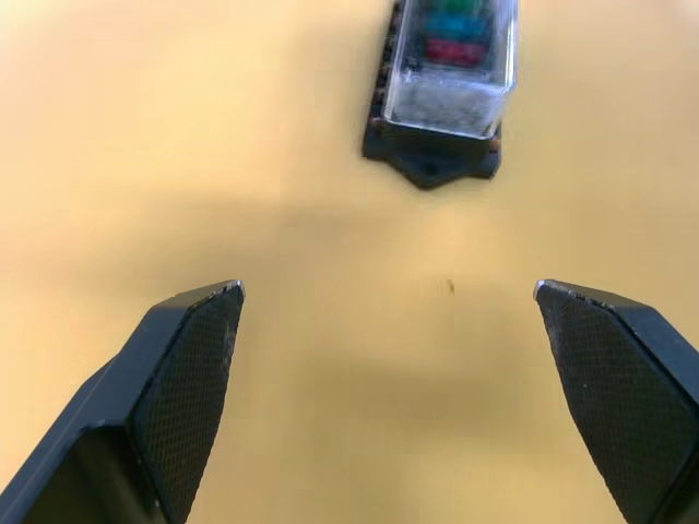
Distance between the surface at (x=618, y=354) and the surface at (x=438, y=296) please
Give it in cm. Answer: Around 5.2 centimetres.
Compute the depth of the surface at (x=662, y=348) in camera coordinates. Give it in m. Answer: It's roughly 0.066 metres from the lens.
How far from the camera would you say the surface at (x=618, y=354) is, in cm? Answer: 7.2 centimetres.
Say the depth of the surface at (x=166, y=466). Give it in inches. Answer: Roughly 2.5 inches.
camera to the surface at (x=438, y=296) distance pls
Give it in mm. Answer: Depth: 119 millimetres.
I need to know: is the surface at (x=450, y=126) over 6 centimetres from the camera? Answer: yes
